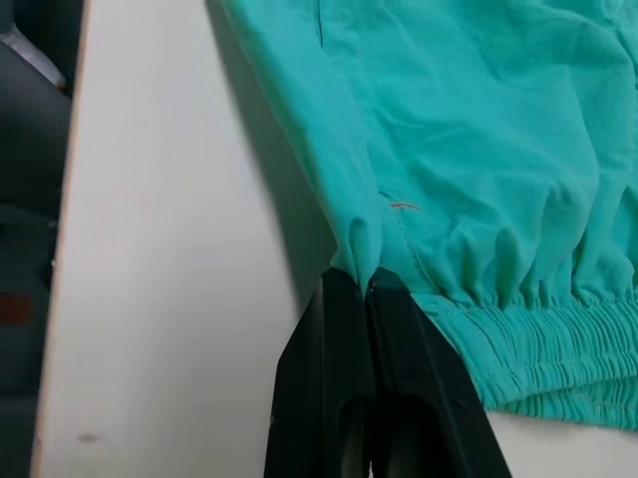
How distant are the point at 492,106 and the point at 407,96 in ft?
0.112

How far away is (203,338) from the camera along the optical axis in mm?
103

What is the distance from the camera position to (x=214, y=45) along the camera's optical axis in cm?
14.1

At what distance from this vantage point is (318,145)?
0.317ft

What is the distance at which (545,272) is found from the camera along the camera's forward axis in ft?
0.371

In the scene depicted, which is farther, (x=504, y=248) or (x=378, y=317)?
(x=504, y=248)

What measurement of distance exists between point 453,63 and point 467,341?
10.7 cm

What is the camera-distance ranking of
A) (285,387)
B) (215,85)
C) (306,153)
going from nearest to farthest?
1. (285,387)
2. (306,153)
3. (215,85)

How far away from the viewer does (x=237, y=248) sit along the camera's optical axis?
11.3 centimetres

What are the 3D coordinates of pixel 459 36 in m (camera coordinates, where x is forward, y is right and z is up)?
(0.155, 0.057, 0.081)

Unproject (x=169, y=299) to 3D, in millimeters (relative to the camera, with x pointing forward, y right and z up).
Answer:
(104, -38, -16)

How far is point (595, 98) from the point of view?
15.5cm

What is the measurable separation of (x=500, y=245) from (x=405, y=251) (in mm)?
27

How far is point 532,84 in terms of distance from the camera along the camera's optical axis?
153 mm

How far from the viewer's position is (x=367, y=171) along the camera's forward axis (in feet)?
0.352

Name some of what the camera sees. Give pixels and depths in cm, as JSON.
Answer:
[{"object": "gathered waistband", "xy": [538, 339], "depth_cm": 10.5}]

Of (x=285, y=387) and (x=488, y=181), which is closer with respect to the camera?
(x=285, y=387)

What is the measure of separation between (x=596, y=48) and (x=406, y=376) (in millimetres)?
174
